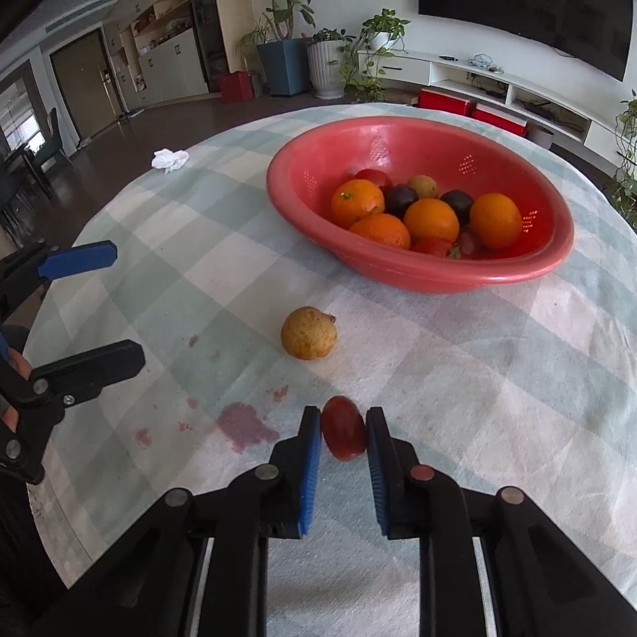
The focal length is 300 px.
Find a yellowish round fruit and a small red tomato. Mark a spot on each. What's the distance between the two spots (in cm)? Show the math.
Yellowish round fruit: at (309, 334), depth ≈ 14.1 cm
Small red tomato: at (344, 436), depth ≈ 11.1 cm
Gap across the image ≈ 4.3 cm
Depth gap = 14.1 − 11.1 = 3.0 cm
Total distance = √(gap across the image² + depth gap²) = √(4.3² + 3.0²) = 5.2 cm
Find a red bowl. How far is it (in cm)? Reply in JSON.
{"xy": [306, 171], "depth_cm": 18.1}
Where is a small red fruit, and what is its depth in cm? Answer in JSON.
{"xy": [434, 246], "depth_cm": 15.6}
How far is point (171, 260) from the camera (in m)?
0.204
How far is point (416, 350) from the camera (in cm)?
15.6
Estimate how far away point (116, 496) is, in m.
0.118
